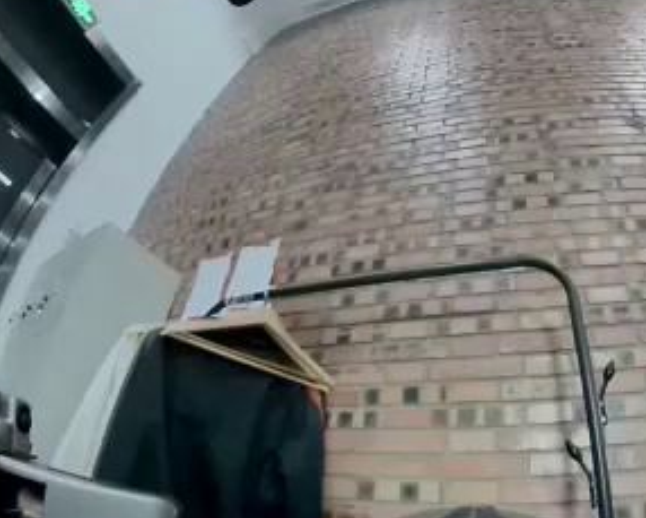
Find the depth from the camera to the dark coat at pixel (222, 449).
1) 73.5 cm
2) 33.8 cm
1)
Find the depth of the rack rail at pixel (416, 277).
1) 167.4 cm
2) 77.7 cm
2)
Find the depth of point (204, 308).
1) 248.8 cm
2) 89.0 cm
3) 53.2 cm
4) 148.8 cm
4)
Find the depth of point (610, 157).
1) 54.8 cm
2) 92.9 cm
2)
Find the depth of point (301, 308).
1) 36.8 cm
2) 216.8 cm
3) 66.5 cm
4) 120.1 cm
4)
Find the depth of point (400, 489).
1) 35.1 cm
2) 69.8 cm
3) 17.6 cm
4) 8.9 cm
2)
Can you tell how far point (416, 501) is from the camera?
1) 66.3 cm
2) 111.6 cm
1)
